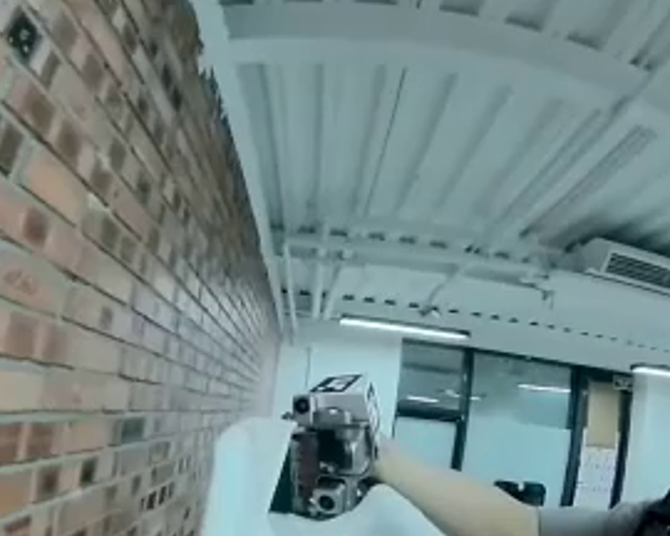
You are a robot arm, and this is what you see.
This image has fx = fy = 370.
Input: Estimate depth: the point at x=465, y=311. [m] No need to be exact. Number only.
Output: 4.6
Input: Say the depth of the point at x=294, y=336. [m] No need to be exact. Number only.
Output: 4.1
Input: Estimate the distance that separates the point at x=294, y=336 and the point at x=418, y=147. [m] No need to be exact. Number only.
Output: 2.7
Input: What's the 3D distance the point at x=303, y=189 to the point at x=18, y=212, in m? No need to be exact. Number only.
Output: 2.2
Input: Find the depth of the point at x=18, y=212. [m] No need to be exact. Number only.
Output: 0.3
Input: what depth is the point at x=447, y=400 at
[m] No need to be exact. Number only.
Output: 4.5
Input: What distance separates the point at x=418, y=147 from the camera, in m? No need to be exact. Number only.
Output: 2.0
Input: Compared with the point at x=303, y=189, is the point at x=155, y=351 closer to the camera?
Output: Yes.
